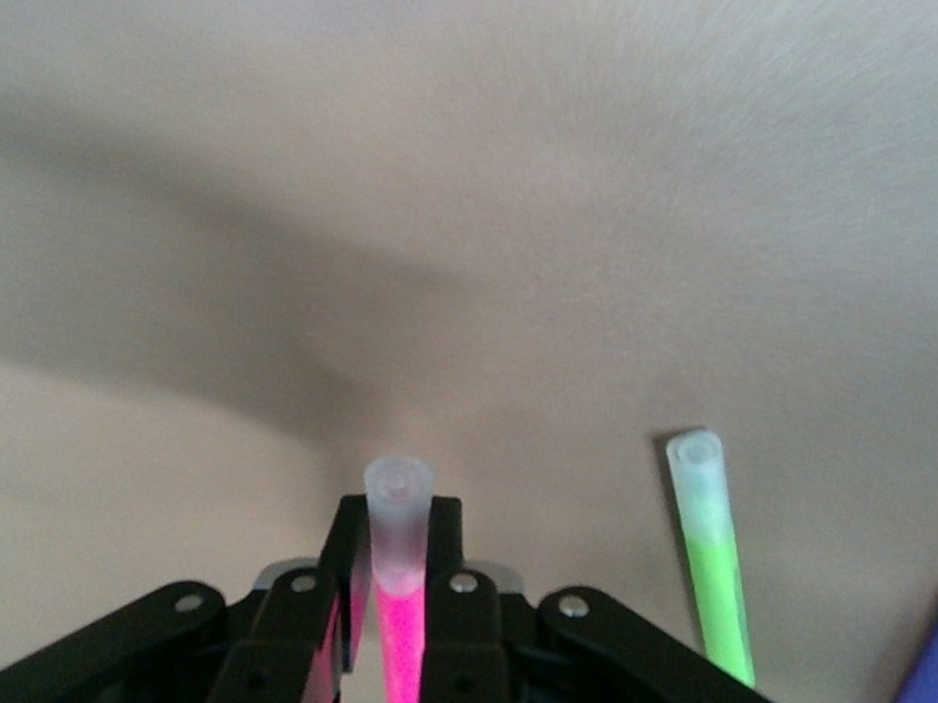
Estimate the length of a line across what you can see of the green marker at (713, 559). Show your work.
Physical size: about 1.5 cm
Edges: (690, 563), (735, 556)
Apparent size = sqrt((735 - 690)^2 + (563 - 556)^2) = 46 px
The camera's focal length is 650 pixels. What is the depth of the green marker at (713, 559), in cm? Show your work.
Depth = focal length * physical size / apparent size = 650 * 1.5 / 46 = 21.2 cm
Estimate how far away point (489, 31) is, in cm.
13.8
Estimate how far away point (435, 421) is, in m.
0.19
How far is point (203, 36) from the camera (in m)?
0.14
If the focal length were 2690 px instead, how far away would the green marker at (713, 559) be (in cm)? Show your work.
Depth = focal length * physical size / apparent size = 2690 * 1.5 / 46 = 87.7 cm
